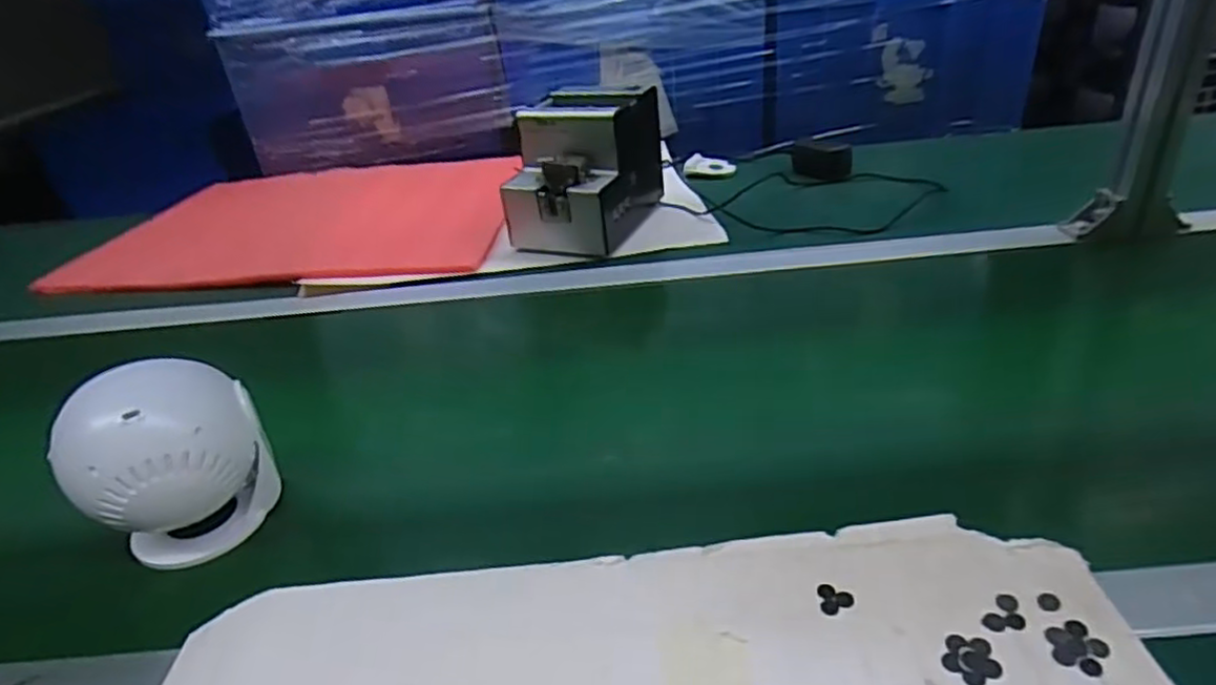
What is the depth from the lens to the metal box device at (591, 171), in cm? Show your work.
Opposite edges: (581, 88), (581, 257)
Physical span across the line of sight ≈ 19.8 cm
Span in pixels = 257 - 88 = 169 px
Focal length ≈ 720 px
Distance = focal length × physical span / span in pixels = 720 × 19.8 / 169 = 84.4 cm
